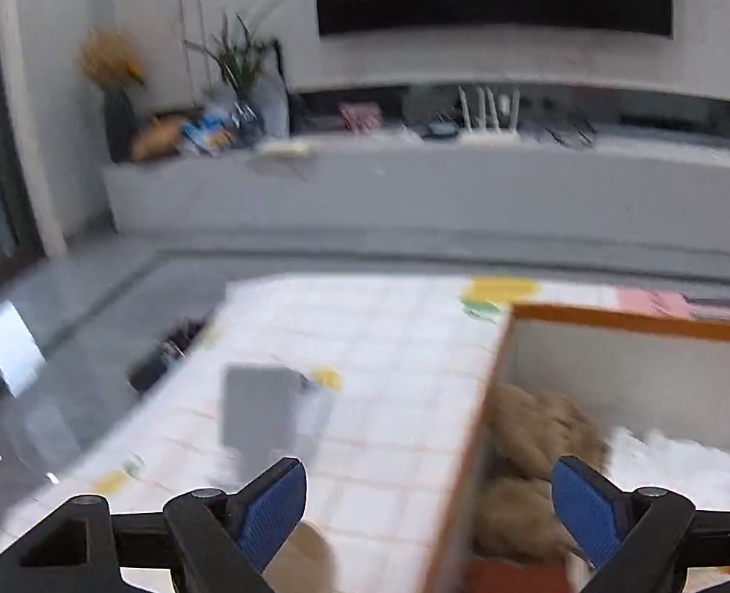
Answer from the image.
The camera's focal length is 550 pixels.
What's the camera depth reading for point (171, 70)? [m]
2.2
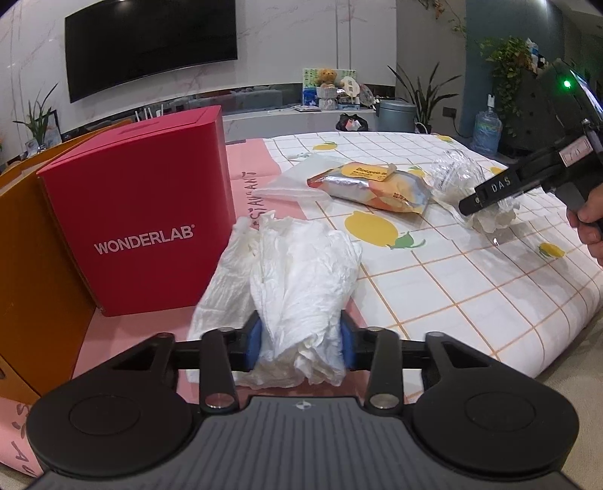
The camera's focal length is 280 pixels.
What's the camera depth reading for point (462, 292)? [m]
0.2
